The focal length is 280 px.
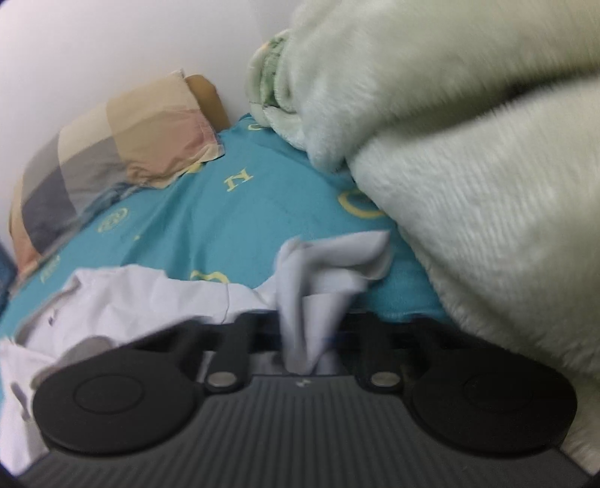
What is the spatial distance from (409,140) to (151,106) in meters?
0.72

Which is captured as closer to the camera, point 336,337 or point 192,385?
point 192,385

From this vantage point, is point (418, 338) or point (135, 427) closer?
point (135, 427)

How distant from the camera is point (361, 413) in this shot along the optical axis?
0.154 ft

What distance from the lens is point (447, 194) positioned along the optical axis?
0.261ft

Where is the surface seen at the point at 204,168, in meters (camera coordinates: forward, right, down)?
(0.506, -0.196, -0.127)

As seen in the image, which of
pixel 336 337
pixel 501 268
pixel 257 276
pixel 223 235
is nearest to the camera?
pixel 501 268

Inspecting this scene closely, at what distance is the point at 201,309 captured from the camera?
0.18 m

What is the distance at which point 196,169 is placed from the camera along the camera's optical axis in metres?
0.51

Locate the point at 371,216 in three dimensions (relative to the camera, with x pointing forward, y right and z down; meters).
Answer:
(0.224, 0.053, -0.015)

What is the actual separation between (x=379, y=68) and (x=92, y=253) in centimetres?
47.6

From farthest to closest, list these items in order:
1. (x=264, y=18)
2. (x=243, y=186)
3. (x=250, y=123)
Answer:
(x=264, y=18) > (x=250, y=123) > (x=243, y=186)

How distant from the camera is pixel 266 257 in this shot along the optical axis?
24.1 cm

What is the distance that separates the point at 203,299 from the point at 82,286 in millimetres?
200

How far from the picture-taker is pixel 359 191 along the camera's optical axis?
25.3 centimetres

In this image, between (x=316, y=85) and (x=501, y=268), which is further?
(x=316, y=85)

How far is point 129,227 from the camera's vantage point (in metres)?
0.39

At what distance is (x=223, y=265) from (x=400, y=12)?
9.56 inches

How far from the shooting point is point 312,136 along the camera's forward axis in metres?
0.19

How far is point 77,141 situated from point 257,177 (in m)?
0.58

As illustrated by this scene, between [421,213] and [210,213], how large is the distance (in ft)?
0.99

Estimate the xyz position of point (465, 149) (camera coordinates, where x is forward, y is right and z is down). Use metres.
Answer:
(0.072, 0.048, -0.025)

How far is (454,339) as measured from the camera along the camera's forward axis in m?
0.07
